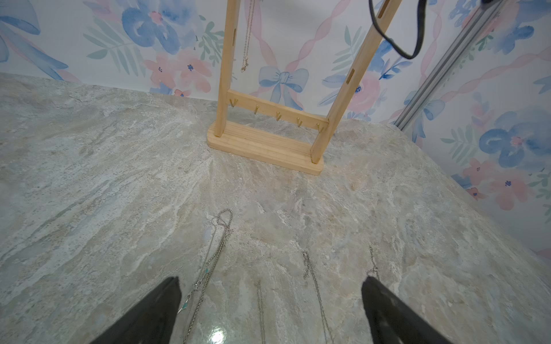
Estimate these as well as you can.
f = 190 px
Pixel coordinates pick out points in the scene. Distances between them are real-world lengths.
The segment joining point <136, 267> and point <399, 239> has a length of 39.8 centimetres.
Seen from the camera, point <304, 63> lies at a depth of 52.0 centimetres.
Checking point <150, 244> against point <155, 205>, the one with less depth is point <150, 244>.
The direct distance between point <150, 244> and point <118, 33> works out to 41.4 centimetres.
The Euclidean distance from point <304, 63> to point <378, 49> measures 22.1 centimetres.
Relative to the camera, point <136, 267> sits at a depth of 21.5 centimetres.
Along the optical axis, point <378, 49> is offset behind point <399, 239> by 20.1 centimetres.
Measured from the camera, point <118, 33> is 39.0 centimetres away.
